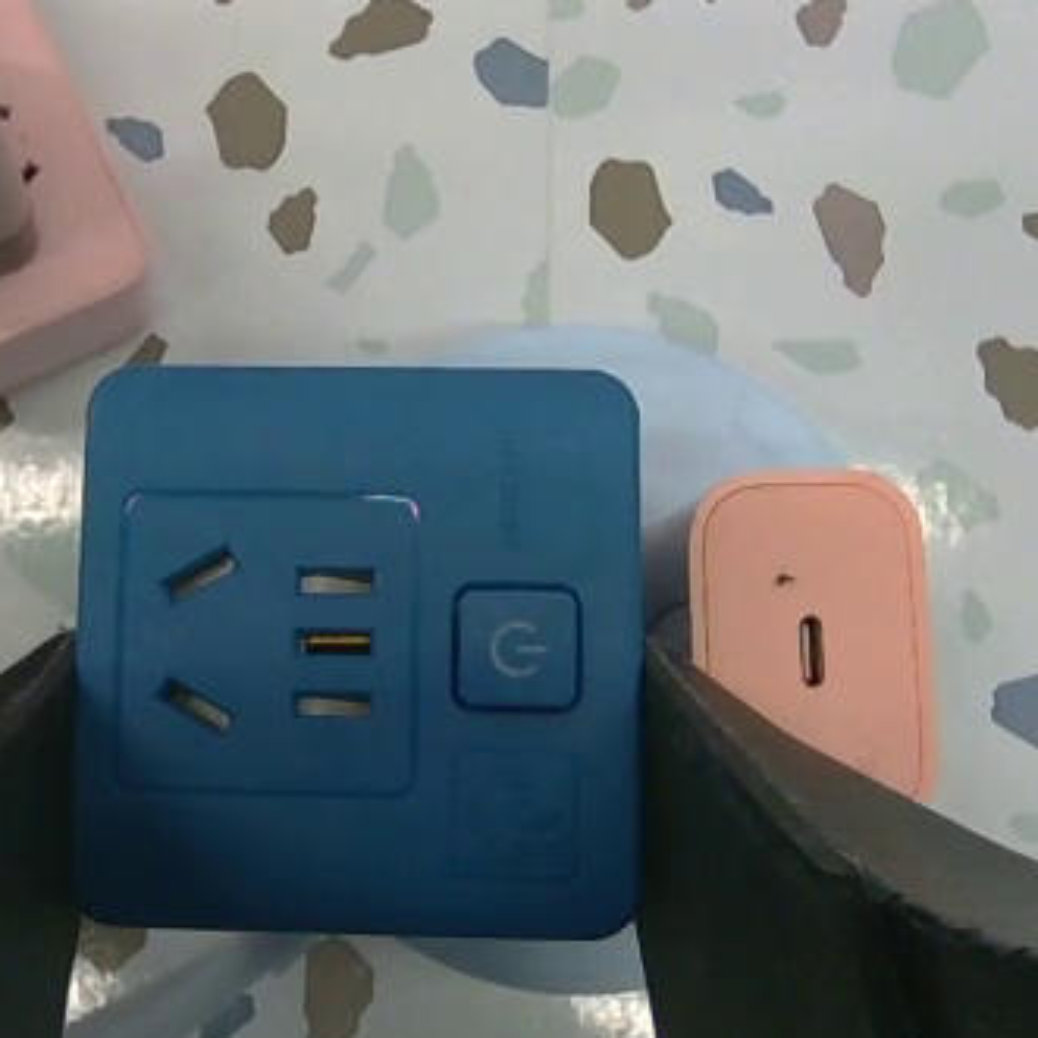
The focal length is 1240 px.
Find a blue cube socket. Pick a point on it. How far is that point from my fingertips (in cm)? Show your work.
Where the fingertips would meet: at (358, 669), depth ≈ 14.9 cm
Blue cube socket: at (362, 587), depth ≈ 12.9 cm
Forward = object depth − fingertip depth = 12.9 − 14.9 = -2.0 cm
Right of the fingertips ≈ 0.1 cm
Down from the fingertips ≈ -1.1 cm
Straight-line distance = √(forward² + right² + down²) = √((-2.0)² + 0.1² + (-1.1)²) = 2.3 cm
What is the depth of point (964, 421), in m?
0.218
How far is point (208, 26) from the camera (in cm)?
22.8
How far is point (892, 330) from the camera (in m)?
0.220
